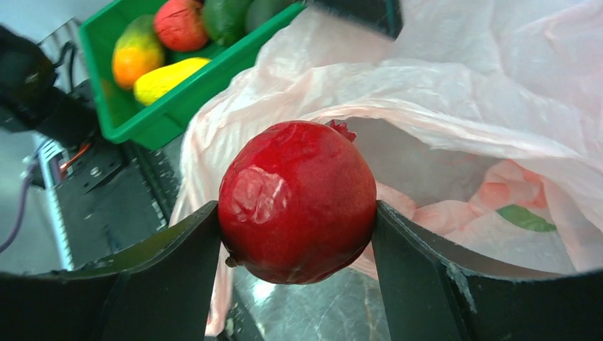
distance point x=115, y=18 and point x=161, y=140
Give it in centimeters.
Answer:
Roughly 22.4 cm
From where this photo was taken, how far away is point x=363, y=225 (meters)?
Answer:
Roughly 0.125 m
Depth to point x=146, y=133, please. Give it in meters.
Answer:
Roughly 0.339 m
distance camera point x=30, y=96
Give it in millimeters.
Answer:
Roughly 320 mm
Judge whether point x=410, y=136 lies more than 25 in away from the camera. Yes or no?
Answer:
No
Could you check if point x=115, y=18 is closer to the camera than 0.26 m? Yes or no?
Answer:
No
